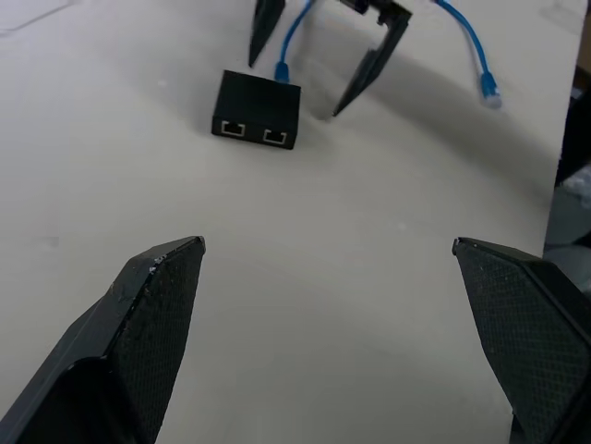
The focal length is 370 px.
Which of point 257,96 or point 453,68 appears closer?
point 257,96

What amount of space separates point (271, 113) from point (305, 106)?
1.28 inches

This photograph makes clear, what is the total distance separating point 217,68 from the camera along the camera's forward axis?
25.9cm

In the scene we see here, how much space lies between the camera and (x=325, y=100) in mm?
264

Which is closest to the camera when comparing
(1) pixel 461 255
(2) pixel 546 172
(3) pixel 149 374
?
(3) pixel 149 374

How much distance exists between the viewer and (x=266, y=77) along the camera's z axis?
0.265 metres

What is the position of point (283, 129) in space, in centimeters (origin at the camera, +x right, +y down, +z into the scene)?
(-0.8, -5.9, 23.1)

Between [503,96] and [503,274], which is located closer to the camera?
[503,274]

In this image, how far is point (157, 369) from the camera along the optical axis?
0.227 feet

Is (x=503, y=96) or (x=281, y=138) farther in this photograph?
(x=503, y=96)

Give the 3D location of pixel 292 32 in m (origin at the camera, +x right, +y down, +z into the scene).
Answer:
(-0.003, -0.153, 0.291)

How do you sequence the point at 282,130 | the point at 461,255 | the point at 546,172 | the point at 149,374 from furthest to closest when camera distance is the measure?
the point at 546,172
the point at 282,130
the point at 461,255
the point at 149,374

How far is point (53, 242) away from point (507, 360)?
187 millimetres

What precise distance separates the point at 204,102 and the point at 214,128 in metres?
0.026

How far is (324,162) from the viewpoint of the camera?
0.238 meters

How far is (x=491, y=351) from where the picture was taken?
8.4 cm

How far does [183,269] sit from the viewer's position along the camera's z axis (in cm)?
8.5

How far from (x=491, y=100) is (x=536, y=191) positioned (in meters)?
0.095

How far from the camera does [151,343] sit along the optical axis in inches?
2.67

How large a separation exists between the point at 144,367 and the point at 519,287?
0.240 ft

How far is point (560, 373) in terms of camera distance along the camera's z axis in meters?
0.060

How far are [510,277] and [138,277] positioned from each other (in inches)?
2.93

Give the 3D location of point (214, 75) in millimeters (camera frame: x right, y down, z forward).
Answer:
(-57, -104, 255)
